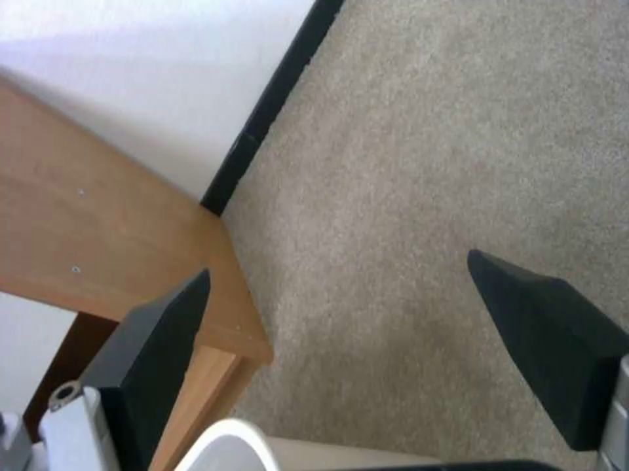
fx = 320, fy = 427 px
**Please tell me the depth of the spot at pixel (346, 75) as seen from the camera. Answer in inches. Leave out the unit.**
23.6

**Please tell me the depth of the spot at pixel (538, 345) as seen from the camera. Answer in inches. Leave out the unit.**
3.5

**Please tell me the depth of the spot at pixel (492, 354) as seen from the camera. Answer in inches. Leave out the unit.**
13.3

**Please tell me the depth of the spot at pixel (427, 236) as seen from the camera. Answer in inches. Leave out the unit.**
16.4

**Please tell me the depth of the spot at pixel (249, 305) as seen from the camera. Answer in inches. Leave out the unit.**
22.0

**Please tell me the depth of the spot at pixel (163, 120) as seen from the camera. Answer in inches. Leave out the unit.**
23.5

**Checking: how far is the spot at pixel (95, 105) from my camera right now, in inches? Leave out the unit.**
21.0

